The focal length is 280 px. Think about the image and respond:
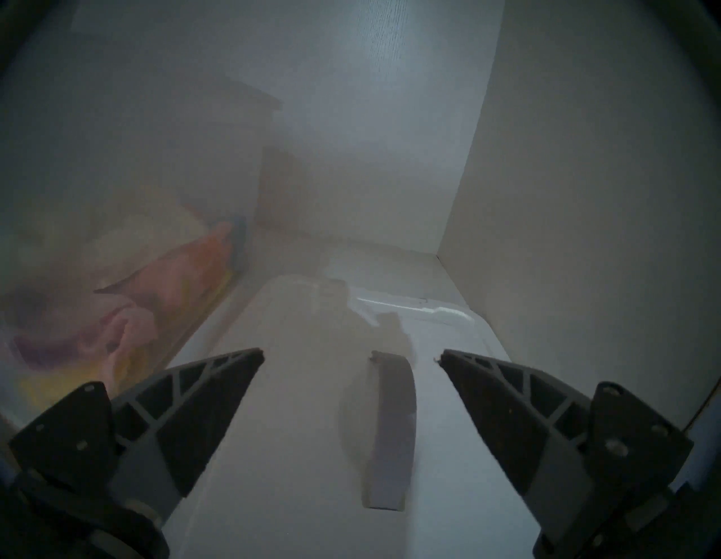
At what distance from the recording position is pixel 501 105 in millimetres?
398

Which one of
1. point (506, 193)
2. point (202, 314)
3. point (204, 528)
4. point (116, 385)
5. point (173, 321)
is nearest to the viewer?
point (204, 528)

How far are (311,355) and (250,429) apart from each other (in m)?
0.085

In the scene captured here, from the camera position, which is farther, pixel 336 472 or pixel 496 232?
pixel 496 232

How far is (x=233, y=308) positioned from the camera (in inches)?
11.70

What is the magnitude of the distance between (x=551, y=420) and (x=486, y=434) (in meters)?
0.026

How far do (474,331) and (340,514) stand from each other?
0.849ft

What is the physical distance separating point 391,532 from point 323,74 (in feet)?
1.988

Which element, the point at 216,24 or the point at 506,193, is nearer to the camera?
the point at 506,193

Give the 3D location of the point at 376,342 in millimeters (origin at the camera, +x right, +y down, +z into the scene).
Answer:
(21, 69, 281)

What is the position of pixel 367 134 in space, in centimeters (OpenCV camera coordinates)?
(2.1, -26.6, 50.3)

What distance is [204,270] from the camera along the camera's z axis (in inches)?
10.66

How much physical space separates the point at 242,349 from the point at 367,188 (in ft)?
1.361

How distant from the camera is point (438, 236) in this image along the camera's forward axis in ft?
1.941

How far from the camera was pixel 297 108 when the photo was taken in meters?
0.483

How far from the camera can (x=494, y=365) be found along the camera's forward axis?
84 millimetres

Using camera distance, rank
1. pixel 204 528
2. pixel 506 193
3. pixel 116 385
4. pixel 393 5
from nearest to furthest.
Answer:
pixel 204 528 → pixel 116 385 → pixel 506 193 → pixel 393 5

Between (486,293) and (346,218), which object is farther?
(346,218)

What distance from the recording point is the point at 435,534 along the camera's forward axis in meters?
0.132

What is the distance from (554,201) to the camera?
0.266 m

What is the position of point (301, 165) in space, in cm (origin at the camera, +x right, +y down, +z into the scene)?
(-10.8, -21.7, 53.1)

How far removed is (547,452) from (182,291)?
0.279 m

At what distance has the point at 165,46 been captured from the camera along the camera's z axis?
0.417m
